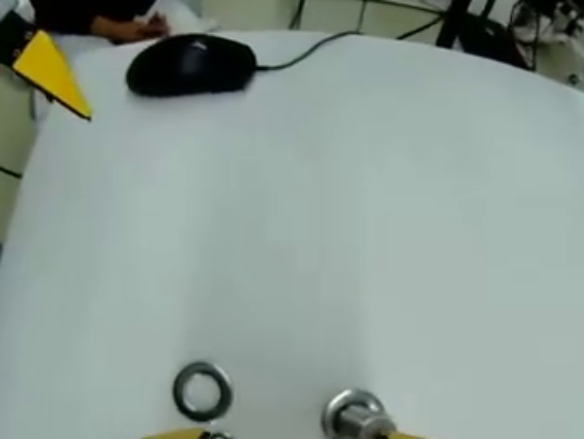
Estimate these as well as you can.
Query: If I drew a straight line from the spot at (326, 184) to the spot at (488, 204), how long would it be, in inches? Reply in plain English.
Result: The segment joining the spot at (326, 184) and the spot at (488, 204) has a length of 4.9 in.
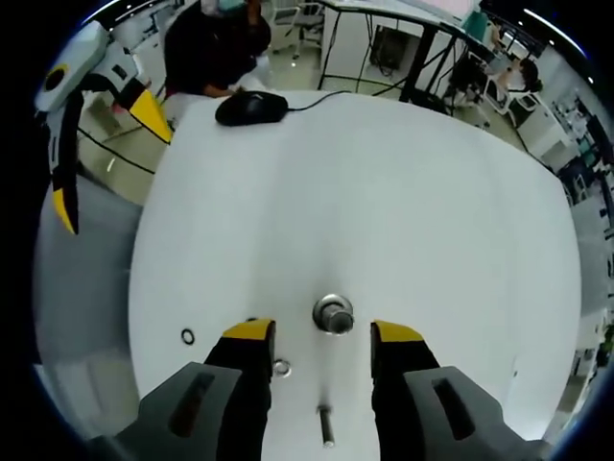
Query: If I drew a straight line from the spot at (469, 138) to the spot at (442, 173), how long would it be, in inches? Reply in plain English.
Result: The segment joining the spot at (469, 138) and the spot at (442, 173) has a length of 5.8 in.
